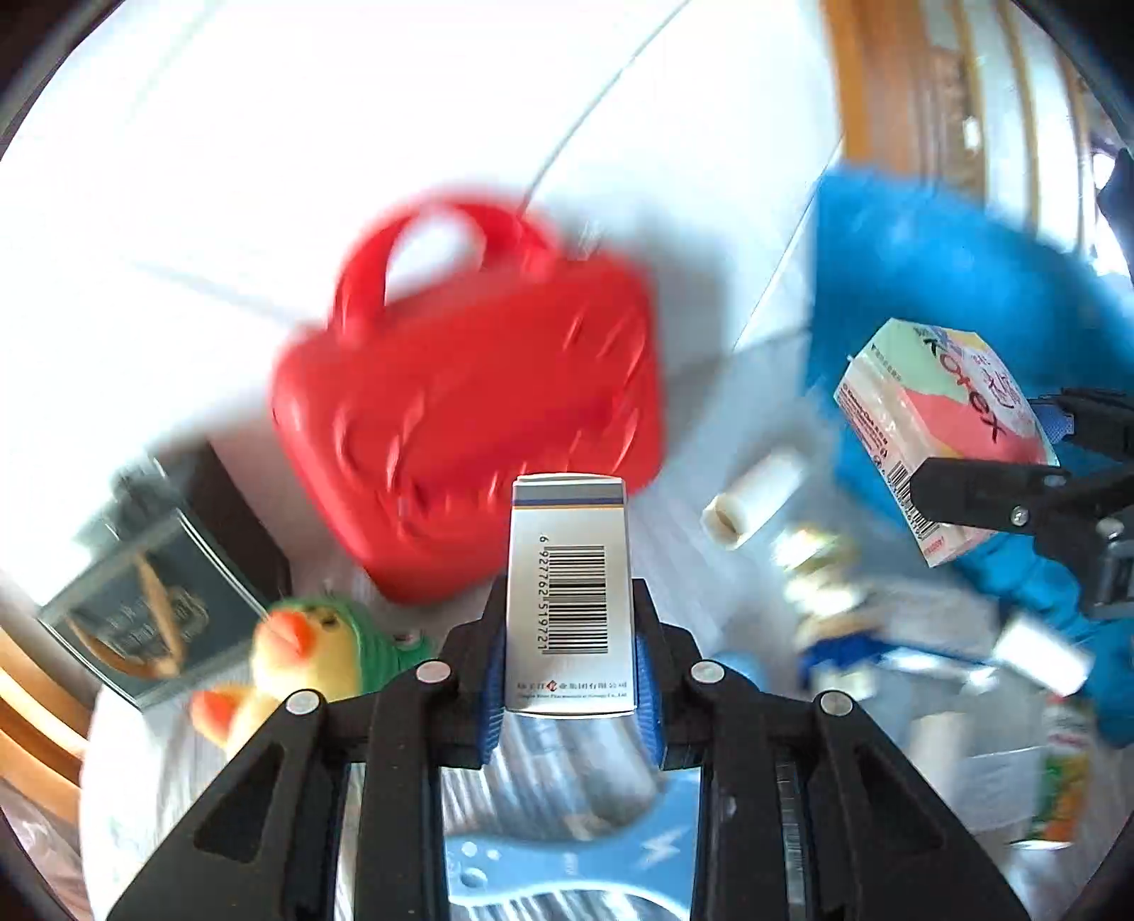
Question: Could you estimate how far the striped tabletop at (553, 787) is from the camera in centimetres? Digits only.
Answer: 23.1

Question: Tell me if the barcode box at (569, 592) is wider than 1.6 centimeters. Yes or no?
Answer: yes

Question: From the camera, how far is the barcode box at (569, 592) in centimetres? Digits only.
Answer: 10.5

